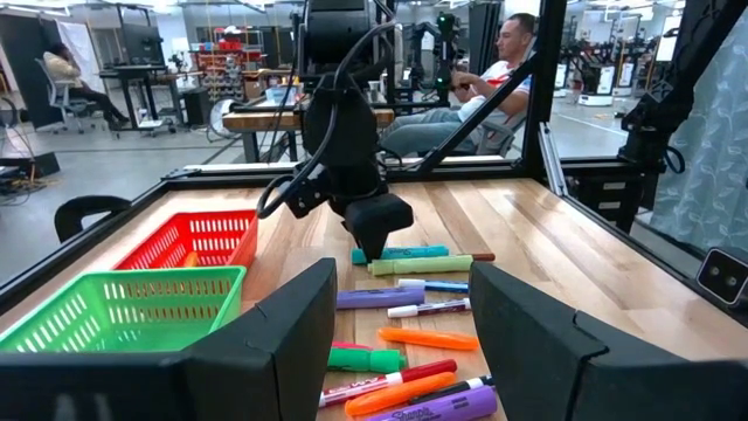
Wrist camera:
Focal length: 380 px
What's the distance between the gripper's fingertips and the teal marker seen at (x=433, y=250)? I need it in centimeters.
36.7
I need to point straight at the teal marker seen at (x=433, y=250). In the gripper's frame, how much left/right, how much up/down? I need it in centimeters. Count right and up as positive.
[5.9, -14.7]
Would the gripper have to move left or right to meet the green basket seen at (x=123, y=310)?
left
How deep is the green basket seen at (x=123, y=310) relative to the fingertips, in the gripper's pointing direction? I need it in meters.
0.206
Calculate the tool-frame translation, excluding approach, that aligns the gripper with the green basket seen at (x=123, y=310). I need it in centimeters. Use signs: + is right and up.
[-25.1, -15.1]
